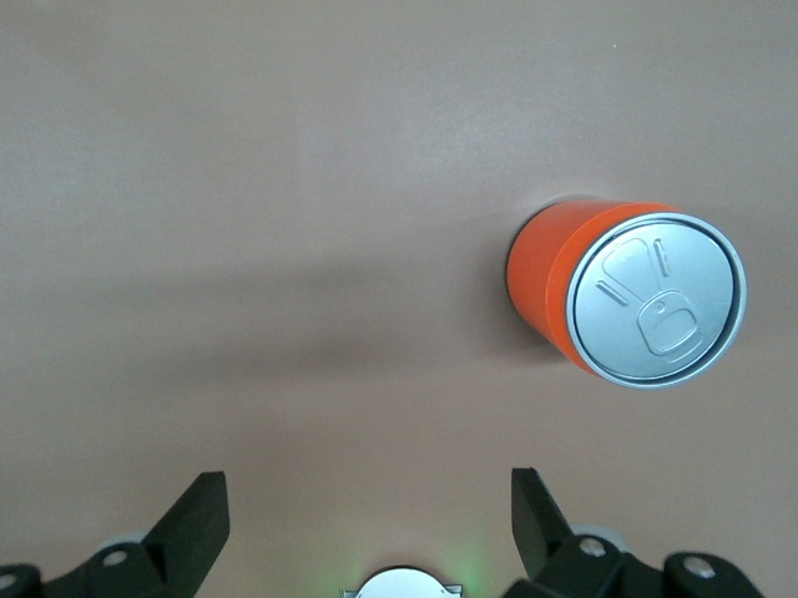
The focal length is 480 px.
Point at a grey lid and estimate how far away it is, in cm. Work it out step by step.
Position in the image: (657, 287)
Opposite edges: (567, 300), (745, 300)
Span in the image = 745 − 567 = 178 px
Actual span ≈ 16.4 cm
Depth = focal length × actual span ÷ span in the image = 480 × 16.4 ÷ 178 = 44.2 cm
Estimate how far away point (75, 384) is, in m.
0.665
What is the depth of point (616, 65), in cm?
57.5
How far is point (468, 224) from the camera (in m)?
0.618
